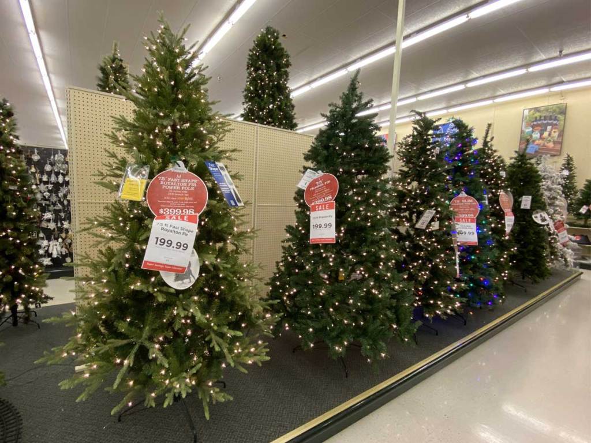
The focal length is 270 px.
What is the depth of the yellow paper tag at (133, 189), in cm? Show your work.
Edge pixels: (121, 186), (145, 189)
True span ~ 12.4 cm
Span in pixels = sqrt((145 - 121)**2 + (189 - 186)**2) = 24 px
Depth = focal length * true span / span in pixels = 270 * 12.4 / 24 = 139.5 cm
